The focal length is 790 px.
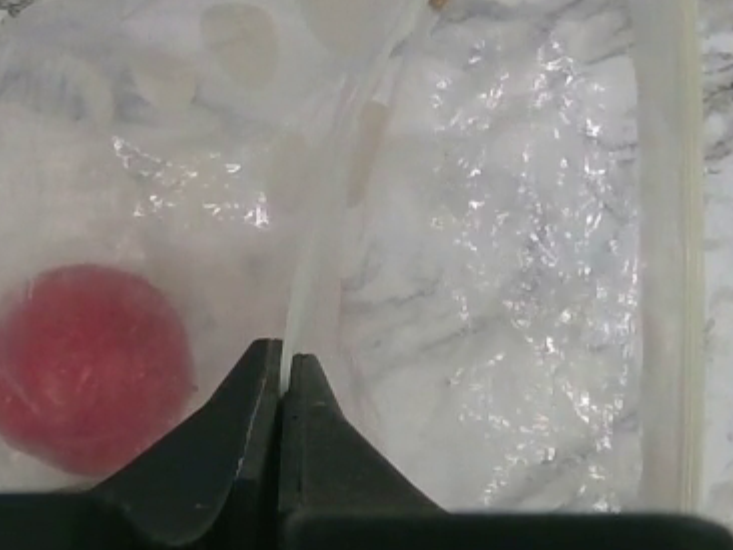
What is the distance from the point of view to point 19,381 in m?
0.24

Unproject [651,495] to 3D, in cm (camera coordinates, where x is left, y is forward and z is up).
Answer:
(-13.4, 37.7, -10.4)

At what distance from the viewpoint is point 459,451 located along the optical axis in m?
0.35

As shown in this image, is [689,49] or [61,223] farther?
[689,49]

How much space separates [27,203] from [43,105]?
0.04 m

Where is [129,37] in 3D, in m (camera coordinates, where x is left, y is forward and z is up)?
(0.095, 0.305, 0.095)

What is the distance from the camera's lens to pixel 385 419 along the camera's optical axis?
0.34m

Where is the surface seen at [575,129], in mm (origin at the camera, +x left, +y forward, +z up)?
(-92, 353, 65)

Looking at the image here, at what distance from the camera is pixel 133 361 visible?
10.15 inches

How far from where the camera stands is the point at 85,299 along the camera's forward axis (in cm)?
26.9

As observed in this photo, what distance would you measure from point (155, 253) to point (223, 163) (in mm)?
46

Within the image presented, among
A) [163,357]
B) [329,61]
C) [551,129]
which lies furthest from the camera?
[551,129]

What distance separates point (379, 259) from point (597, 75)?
0.13m

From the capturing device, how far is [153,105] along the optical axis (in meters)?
0.31

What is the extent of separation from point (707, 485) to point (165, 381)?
0.869 feet

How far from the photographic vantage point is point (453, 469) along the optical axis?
0.35m

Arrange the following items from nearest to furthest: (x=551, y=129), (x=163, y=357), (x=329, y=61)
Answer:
(x=163, y=357), (x=329, y=61), (x=551, y=129)

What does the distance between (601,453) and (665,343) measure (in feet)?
0.19

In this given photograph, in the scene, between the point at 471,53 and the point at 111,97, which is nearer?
the point at 111,97

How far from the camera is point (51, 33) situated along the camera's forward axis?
0.30 m

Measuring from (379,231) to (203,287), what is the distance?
7.8 cm

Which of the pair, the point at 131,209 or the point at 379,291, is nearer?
the point at 131,209

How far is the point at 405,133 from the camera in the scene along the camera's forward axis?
33.7 cm
